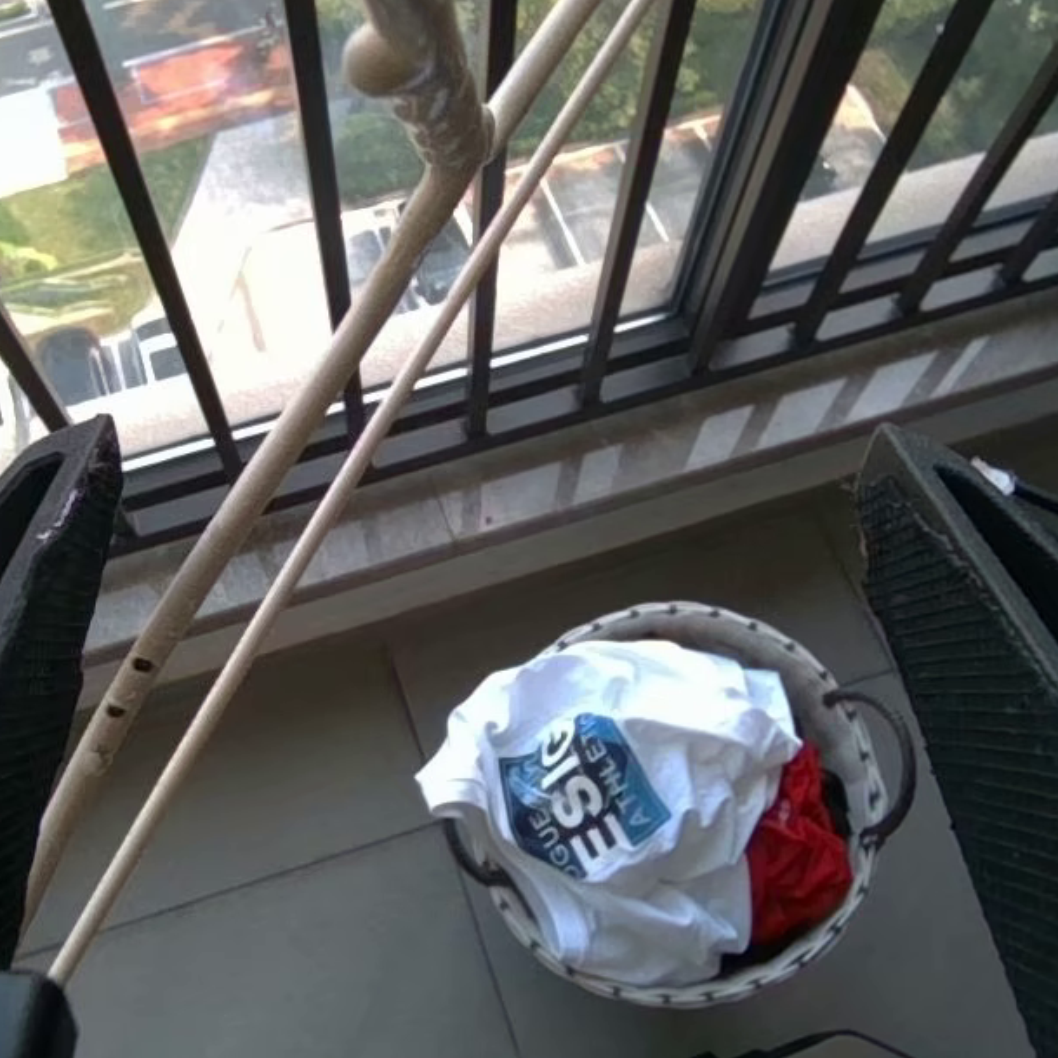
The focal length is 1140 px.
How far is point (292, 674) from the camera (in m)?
1.201
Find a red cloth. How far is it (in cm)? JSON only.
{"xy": [801, 859], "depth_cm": 95.6}
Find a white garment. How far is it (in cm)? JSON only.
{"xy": [617, 780], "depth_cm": 87.8}
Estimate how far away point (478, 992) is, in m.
1.122
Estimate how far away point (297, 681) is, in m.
1.199
